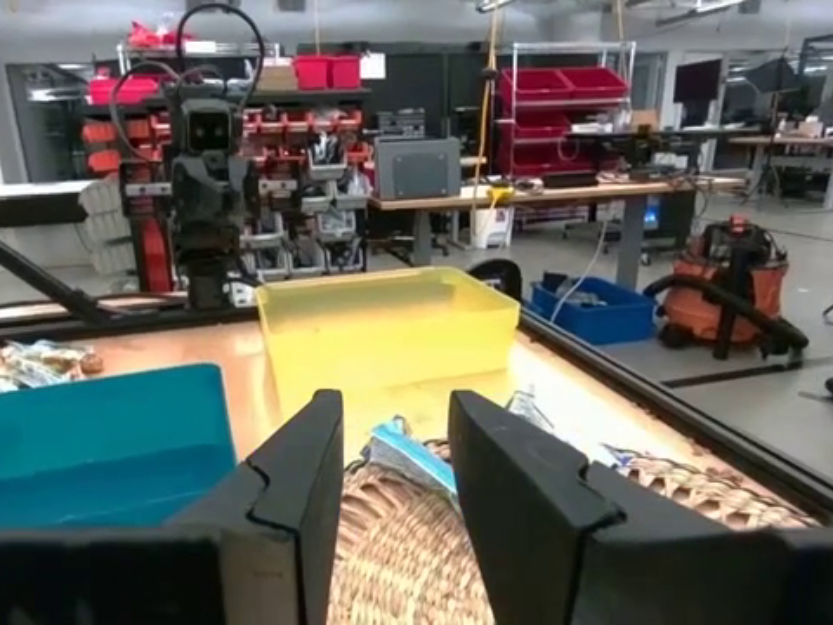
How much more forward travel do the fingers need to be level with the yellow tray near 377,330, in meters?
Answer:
Close to 0.391 m.
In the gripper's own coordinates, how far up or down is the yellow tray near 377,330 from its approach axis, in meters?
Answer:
It's 0.140 m down.
